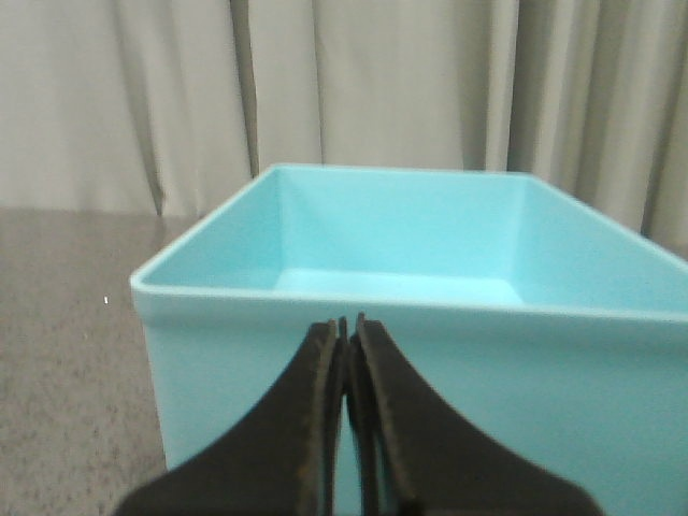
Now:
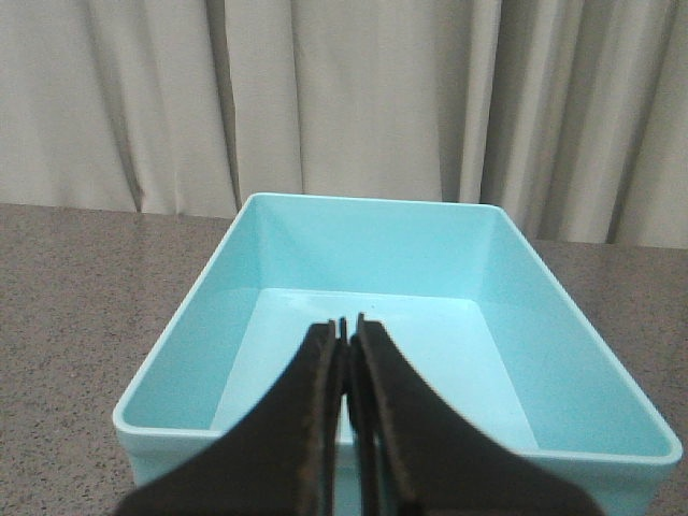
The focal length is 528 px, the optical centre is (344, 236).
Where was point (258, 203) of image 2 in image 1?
[276, 175]
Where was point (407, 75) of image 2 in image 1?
[429, 66]
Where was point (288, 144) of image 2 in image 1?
[309, 138]
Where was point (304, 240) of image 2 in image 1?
[327, 216]
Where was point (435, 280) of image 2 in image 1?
[464, 258]
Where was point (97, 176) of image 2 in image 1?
[117, 177]
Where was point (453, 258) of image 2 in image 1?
[482, 234]
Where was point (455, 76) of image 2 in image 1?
[476, 68]
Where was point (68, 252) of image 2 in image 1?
[85, 242]
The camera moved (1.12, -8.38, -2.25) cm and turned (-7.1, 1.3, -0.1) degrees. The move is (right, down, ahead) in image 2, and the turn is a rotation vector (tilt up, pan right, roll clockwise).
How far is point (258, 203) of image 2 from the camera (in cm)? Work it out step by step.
In image 1: (276, 175)
Lens distortion: small
With the camera's turn undone = (276, 175) rotated by (7.1, -1.3, 0.1) degrees = (262, 107)
Shift in y = 107 − 203 = -96 px
Pixels from centre = 107 − 236 = -129 px
Depth = (focal length × move down − pixels from centre × move ahead) ÷ shift = (528 × (-8.38) − (-129) × (-2.25)) ÷ (-96) = (-4424.64 − 290.25) ÷ (-96) = -4714.89 ÷ (-96) = 49.1 cm
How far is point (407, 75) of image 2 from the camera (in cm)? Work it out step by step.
In image 1: (429, 66)
Lens distortion: small
With the camera's turn undone = (429, 66) rotated by (7.1, -1.3, 0.1) degrees = (421, -9)
Shift in y = -9 − 75 = -84 px
Pixels from centre = -9 − 236 = -245 px
Depth = (focal length × move down − pixels from centre × move ahead) ÷ shift = (528 × (-8.38) − (-245) × (-2.25)) ÷ (-84) = (-4424.64 − 551.25) ÷ (-84) = -4975.89 ÷ (-84) = 59.2 cm
